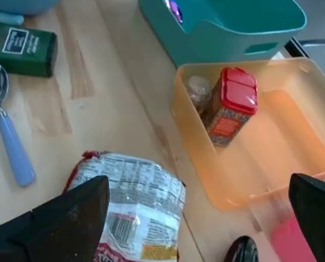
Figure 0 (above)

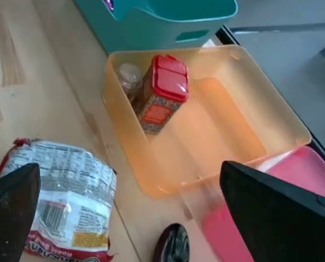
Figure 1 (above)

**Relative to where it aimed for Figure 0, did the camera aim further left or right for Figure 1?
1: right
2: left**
1: right

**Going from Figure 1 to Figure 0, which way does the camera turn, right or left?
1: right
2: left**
2: left

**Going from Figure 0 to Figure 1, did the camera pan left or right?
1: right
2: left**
1: right

